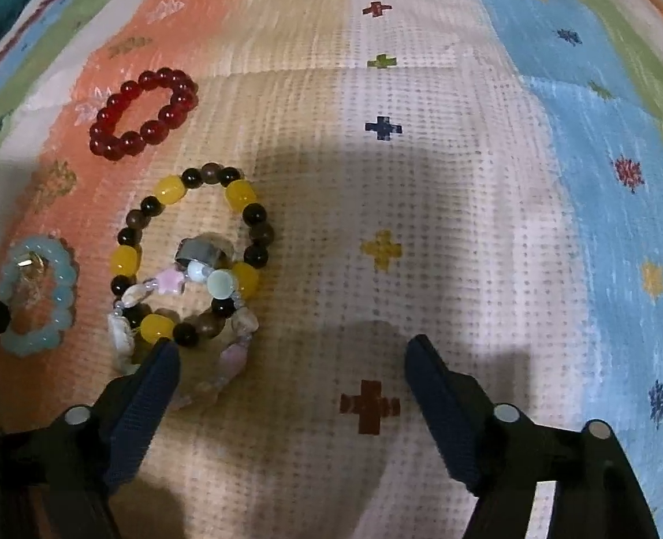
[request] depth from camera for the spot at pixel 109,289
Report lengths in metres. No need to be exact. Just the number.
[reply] 0.14
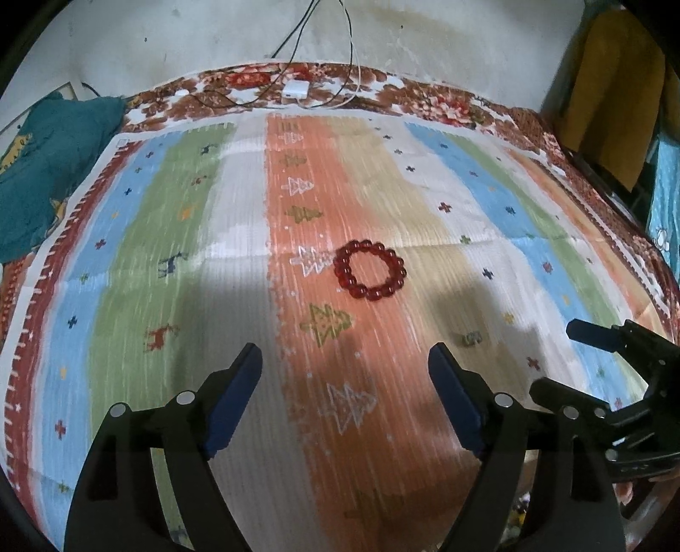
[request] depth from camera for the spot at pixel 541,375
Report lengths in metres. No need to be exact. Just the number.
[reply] 0.20
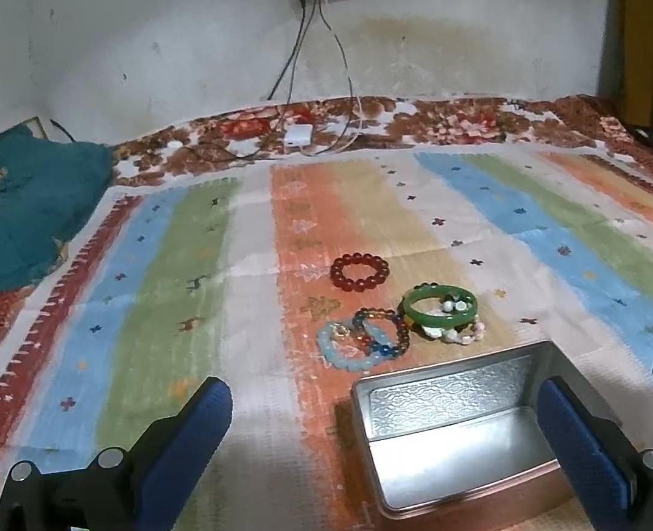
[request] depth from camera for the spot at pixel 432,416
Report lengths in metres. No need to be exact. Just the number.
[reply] 0.23
